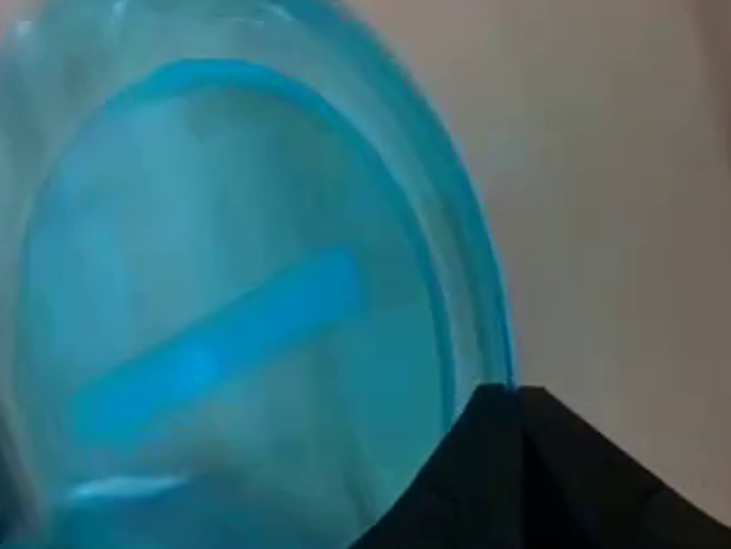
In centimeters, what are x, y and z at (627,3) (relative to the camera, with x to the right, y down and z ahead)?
(6.1, -6.3, 17.2)

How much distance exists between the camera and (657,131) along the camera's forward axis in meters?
0.173

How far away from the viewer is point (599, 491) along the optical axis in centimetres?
7.0

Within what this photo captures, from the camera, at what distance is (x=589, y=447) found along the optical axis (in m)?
0.081

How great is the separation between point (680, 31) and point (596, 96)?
2.4 centimetres

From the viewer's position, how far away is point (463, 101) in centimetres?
20.3

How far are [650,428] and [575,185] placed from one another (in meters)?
0.066

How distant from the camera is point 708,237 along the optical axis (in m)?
0.170

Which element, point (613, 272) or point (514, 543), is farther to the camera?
point (613, 272)

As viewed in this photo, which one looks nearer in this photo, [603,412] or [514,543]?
[514,543]

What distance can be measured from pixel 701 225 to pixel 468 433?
0.366 feet

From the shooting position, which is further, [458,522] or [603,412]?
[603,412]

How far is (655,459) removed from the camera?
0.619 feet

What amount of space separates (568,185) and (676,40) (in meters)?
0.043

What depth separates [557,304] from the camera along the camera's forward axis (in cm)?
19.8

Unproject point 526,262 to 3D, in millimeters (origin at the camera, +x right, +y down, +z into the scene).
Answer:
(44, -3, 201)

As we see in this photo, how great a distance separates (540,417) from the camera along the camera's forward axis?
0.300ft

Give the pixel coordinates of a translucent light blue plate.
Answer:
(206,293)
